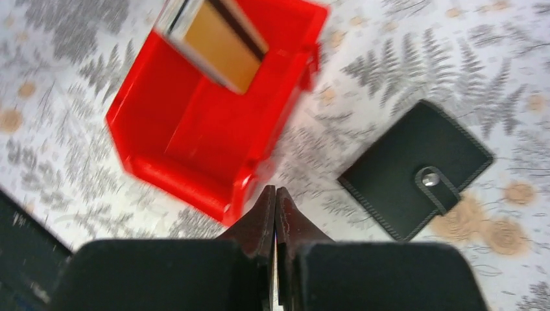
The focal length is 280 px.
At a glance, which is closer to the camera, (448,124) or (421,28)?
(448,124)

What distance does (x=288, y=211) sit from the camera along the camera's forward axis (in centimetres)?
10.4

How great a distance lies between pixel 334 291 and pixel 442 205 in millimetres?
227

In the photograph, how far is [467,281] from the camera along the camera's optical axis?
0.03 m

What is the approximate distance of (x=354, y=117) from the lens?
26.0 cm

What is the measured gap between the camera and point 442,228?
0.779 ft

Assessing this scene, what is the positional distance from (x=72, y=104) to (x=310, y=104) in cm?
25.7

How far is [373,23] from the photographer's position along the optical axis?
0.884 ft

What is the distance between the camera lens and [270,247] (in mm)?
71

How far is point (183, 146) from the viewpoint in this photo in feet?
0.91

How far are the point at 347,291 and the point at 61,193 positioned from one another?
0.35 m

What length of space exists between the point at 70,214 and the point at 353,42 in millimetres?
333

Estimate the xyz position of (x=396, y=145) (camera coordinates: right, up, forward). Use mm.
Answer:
(99, 11, 234)

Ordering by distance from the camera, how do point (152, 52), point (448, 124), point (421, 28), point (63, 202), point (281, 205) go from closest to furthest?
point (281, 205) → point (152, 52) → point (448, 124) → point (421, 28) → point (63, 202)

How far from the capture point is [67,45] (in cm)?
31.4

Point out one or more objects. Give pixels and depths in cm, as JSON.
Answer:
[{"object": "credit cards", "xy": [217, 39], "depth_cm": 21.8}, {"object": "card holder", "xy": [415, 168], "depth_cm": 22.7}, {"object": "red tray", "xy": [162, 129], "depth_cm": 26.3}]

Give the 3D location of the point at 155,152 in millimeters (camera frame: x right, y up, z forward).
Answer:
(-116, 6, 267)

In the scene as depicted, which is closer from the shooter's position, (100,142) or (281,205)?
(281,205)
